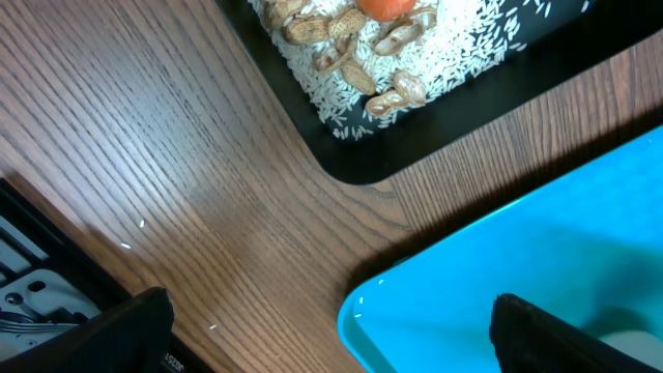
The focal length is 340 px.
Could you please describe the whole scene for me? A wooden surface holds a black tray at the top with white rice, peanuts in their shells and a round orange object. A bright blue tray with a partly visible pale round object is at the lower right, and a black-framed item with grey parts is at the lower left. Two dark gripper fingers show along the bottom edge, and a few stray grains lie on the table and the blue tray.
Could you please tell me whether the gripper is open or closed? The gripper is open, with its two dark fingers spread well apart.
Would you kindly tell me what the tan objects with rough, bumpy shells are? They are peanuts in their shells.
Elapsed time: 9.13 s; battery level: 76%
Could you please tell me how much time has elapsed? The elapsed time is 9.13 s.
Checking: how far is the black tray located at 435,114 from my camera right now in centimeters? Approximately 18.4 centimetres
